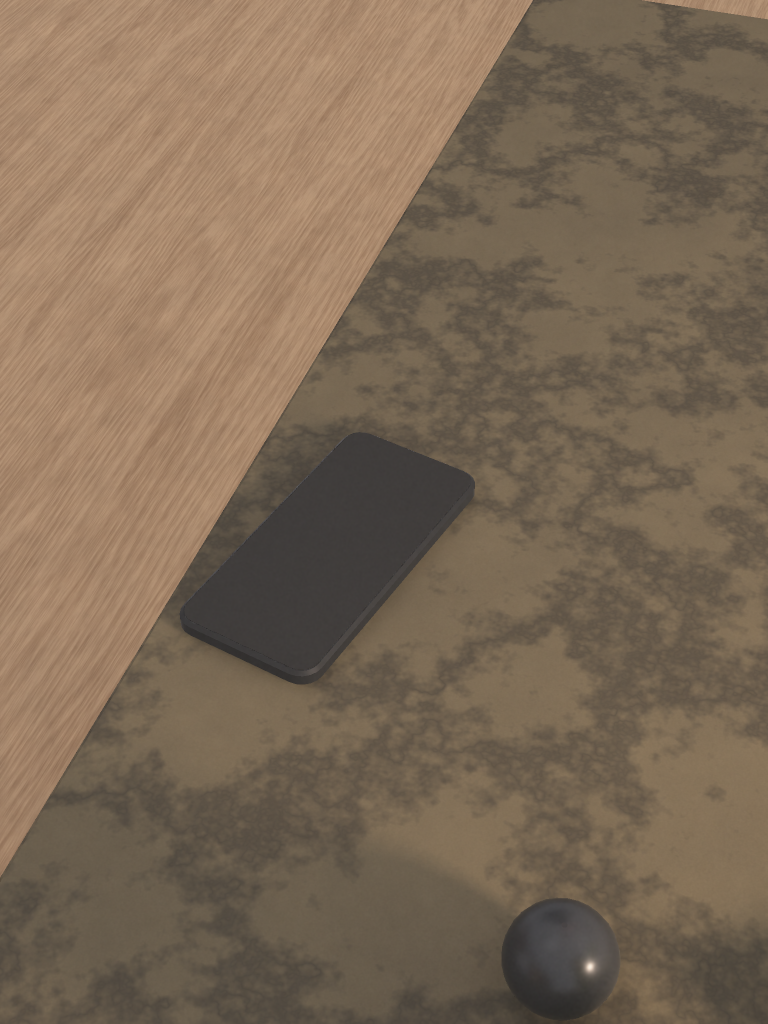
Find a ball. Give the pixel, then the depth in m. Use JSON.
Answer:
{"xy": [560, 959], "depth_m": 0.562}

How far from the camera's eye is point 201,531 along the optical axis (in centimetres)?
205.8

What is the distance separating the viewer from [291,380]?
226.5cm

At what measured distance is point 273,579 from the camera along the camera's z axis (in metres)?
0.729

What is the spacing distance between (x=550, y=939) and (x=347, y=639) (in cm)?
18.1

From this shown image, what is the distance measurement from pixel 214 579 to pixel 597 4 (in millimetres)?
568

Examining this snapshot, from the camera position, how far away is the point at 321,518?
75.6 cm

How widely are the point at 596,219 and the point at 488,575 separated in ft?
0.918

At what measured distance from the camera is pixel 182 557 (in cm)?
202.6

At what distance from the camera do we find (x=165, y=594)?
1.982 metres

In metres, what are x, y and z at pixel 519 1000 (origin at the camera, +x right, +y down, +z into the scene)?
(0.045, 0.162, 0.575)

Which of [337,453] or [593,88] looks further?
[593,88]

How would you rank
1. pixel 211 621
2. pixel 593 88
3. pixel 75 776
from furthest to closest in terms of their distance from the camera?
pixel 593 88, pixel 211 621, pixel 75 776

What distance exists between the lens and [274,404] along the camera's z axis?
2.229 meters

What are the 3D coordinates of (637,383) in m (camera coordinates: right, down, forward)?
(0.122, -0.062, 0.836)

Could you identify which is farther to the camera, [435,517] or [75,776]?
[435,517]

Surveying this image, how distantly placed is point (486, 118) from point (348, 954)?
0.568 metres

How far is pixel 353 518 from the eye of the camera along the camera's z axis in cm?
75.6
